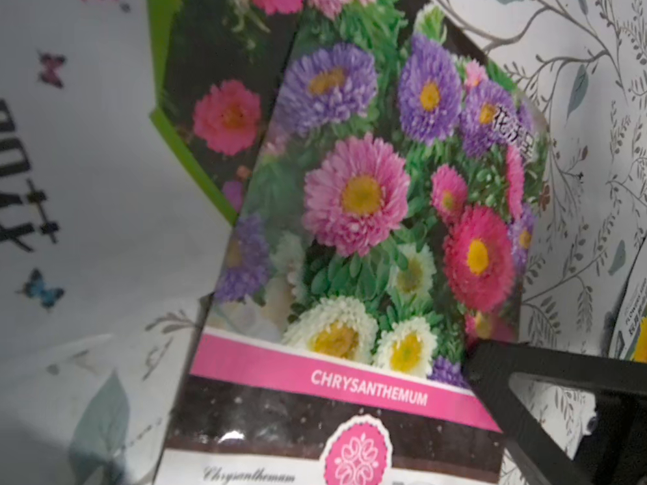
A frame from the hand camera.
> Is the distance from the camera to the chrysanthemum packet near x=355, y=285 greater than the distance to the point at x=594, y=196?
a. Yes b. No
b. No
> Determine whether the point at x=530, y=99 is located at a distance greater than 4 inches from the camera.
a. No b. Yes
b. Yes
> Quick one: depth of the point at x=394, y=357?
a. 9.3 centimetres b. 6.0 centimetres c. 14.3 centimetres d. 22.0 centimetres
c. 14.3 centimetres
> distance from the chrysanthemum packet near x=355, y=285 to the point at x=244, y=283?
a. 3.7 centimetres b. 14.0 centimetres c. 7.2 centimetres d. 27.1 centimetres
a. 3.7 centimetres
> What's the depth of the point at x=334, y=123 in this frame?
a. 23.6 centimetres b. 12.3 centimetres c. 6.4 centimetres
b. 12.3 centimetres
